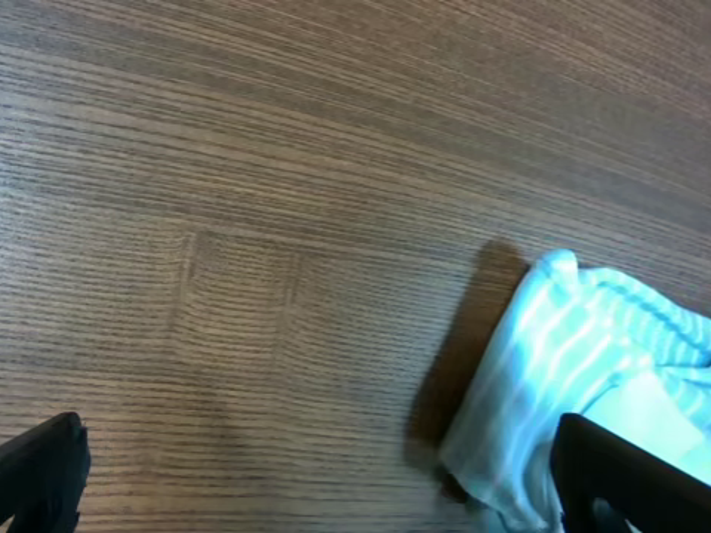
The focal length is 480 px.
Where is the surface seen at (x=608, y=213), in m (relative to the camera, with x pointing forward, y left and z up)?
(0.225, -0.114, 0.024)

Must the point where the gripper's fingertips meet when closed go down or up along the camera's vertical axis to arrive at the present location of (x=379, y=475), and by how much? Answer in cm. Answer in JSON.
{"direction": "down", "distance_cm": 4.5}

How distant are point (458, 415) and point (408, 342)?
3.5cm

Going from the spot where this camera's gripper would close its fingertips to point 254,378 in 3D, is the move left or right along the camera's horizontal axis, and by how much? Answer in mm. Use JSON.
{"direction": "left", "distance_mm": 28}

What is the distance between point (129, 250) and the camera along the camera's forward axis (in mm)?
148

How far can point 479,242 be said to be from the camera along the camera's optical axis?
19.8cm

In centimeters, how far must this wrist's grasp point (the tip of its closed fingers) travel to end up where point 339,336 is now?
8.1

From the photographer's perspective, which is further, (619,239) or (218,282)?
(619,239)

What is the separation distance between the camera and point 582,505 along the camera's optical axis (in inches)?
3.45

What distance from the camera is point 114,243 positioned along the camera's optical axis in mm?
146

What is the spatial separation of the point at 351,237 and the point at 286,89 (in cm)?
5.7

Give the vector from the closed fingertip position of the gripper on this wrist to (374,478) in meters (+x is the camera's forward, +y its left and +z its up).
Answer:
(0.086, -0.014, -0.046)

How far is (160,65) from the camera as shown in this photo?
151mm

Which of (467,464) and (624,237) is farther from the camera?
(624,237)

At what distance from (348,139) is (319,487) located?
12.7 cm

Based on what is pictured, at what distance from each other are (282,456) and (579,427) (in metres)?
0.109

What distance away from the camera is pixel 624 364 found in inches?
7.32

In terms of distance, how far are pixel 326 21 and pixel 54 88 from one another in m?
0.094

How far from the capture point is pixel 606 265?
22.5cm

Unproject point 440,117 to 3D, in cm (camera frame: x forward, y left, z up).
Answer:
(19.1, -3.3, 5.8)

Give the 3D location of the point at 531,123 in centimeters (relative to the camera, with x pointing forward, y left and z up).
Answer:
(20.8, -7.4, 6.0)

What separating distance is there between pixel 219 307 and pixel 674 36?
249mm

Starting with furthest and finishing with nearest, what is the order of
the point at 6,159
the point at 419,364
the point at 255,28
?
1. the point at 419,364
2. the point at 255,28
3. the point at 6,159

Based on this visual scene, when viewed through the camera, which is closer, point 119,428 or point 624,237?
point 119,428

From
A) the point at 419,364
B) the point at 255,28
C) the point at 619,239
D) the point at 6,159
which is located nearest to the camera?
the point at 6,159

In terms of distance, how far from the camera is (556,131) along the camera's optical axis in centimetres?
21.3

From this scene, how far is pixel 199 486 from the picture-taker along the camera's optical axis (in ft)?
0.512
